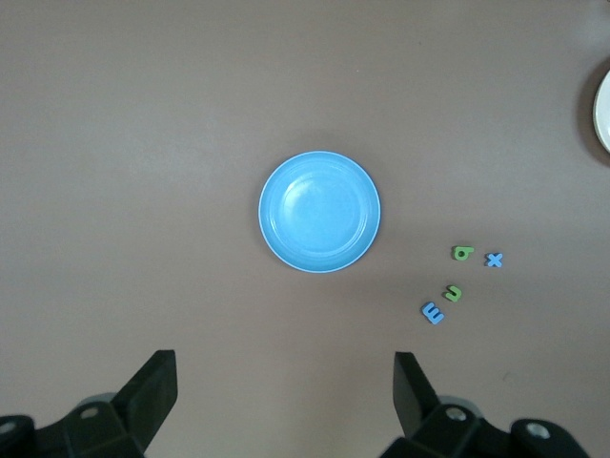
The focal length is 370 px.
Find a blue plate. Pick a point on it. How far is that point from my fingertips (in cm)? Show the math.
Where the fingertips would meet: pixel (284, 372), depth: about 16.4 cm
Blue plate: pixel (318, 205), depth: about 62.5 cm
Forward = object depth - fingertip depth = 62.5 - 16.4 = 46.1 cm
Right of the fingertips: about 2.8 cm
Down from the fingertips: about -10.9 cm
Total distance = sqrt(forward^2 + right^2 + down^2) = sqrt(46.1^2 + 2.8^2 + (-10.9)^2) = 47.5 cm
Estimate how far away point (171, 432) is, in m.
0.675
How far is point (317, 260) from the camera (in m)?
0.628
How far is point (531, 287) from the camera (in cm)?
65.2
